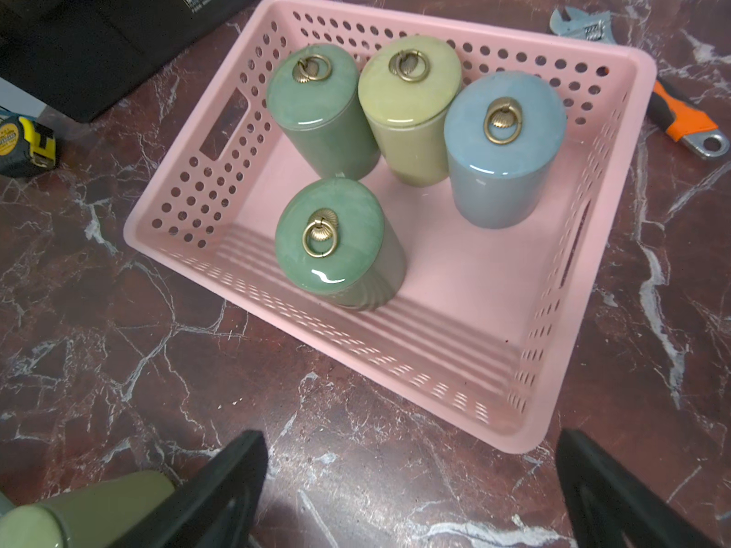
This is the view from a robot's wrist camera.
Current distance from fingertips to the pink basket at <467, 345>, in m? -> 0.169 meters from the fingertips.
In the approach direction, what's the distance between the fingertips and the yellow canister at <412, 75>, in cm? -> About 19.2 centimeters along the axis.
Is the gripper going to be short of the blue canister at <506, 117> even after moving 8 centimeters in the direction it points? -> yes
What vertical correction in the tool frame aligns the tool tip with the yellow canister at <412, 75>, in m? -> Shift 0.106 meters up.
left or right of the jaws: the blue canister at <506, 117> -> That's right.
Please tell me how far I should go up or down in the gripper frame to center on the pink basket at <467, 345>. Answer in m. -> Move 0.080 meters down.
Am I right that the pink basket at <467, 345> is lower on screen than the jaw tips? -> No.
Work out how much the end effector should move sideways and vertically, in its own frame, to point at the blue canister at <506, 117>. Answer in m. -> Move 0.060 meters right and 0.081 meters up.
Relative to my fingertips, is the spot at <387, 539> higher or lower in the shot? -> The spot at <387, 539> is lower in the shot.
